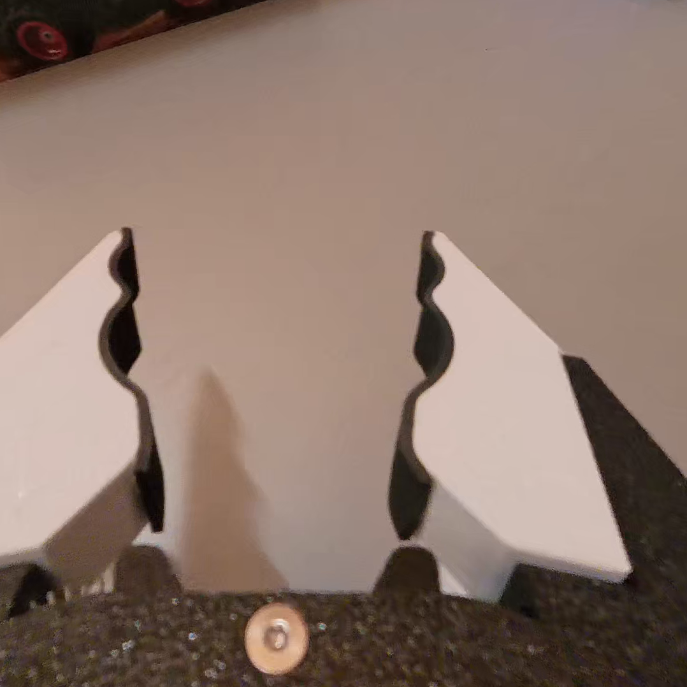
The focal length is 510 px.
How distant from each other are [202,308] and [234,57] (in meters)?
0.183

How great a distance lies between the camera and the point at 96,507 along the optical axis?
0.065 m

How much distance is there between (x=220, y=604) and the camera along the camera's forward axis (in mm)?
55

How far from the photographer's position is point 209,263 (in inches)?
8.77

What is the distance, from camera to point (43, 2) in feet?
0.789

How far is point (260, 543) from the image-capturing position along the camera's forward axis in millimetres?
175

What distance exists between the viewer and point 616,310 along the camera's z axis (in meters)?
0.242

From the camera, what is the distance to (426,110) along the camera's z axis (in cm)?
29.3

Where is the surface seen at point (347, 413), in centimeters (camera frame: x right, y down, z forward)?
(-0.1, 2.5, 20.1)

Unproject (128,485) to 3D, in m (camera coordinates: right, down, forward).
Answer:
(-0.030, 0.019, 0.068)

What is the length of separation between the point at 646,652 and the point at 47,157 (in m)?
0.285

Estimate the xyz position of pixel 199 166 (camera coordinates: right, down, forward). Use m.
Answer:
(-0.076, -0.092, 0.249)

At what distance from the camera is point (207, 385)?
0.646ft

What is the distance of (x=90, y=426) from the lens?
0.243 ft
